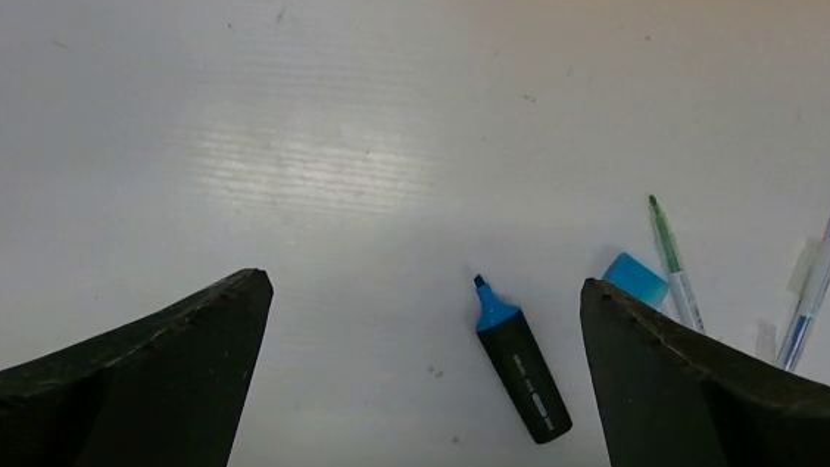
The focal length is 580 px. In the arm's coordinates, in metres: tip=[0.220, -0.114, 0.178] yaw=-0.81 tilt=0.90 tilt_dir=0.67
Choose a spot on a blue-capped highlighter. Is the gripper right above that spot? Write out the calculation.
Blue-capped highlighter: at (521, 361)
Going straight down, the gripper lands at: (402, 257)
Error right in the image ≈ 0.064 m
Error up in the image ≈ -0.055 m
Image right, in the arm's axes = (cos(yaw), sin(yaw)) = (cos(-0.81), sin(-0.81)) = (0.689, -0.724)
Image up, in the arm's axes = (-sin(yaw), cos(yaw)) = (0.724, 0.689)
Move = error right · image right + error up · image up = 0.064 · (0.689, -0.724) + (-0.055) · (0.724, 0.689) = (0.004, -0.084) m
New position = tip + move = (0.220, -0.114) + (0.004, -0.084) = (0.224, -0.198) m
Distance to move = √(0.004² + (-0.084)²) = 0.084 m
Lined up (within 0.02 m)? 0.084 ≥ 0.02, so no
